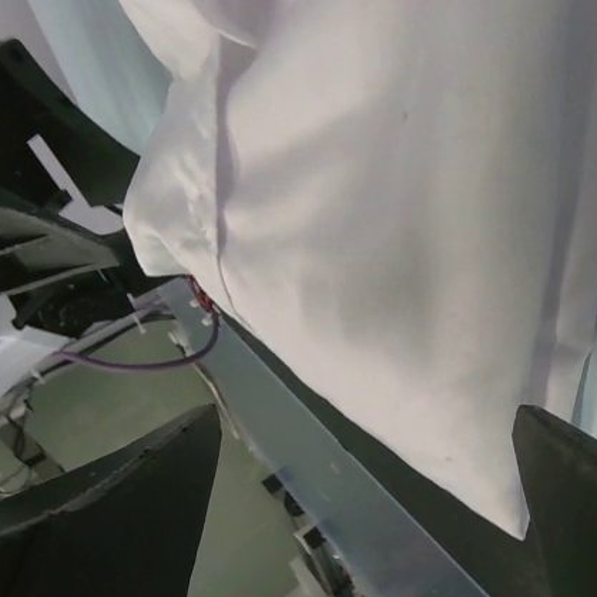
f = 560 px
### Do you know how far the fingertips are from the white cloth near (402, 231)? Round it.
The straight-line distance between the gripper tips and the white cloth near (402, 231) is 2 inches.

